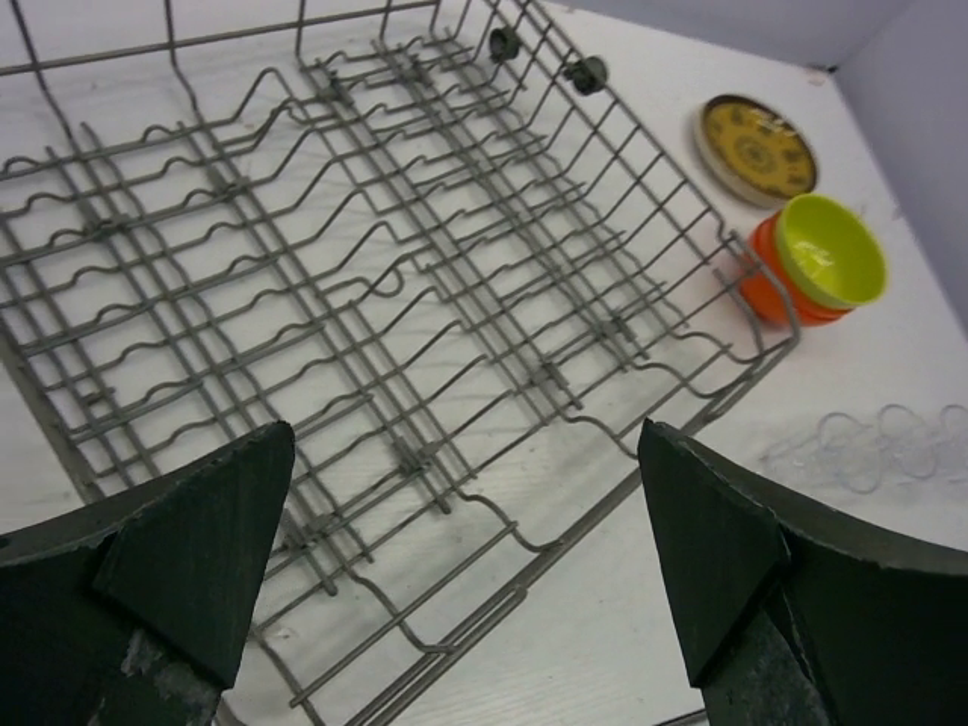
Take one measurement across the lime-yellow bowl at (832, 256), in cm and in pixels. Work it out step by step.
True span ≈ 11.2 cm
Opposite edges: (783, 208), (874, 299)
Apparent span = √((874 − 783)² + (299 − 208)²) = 129 px
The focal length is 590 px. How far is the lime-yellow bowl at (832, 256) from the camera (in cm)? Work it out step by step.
Depth = focal length × true span ÷ apparent span = 590 × 11.2 ÷ 129 = 51.2 cm
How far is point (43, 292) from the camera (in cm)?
33.9
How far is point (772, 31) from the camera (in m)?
0.79
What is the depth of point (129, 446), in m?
0.33
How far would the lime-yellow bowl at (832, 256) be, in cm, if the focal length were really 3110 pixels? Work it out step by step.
Depth = focal length × true span ÷ apparent span = 3110 × 11.2 ÷ 129 = 270.0 cm
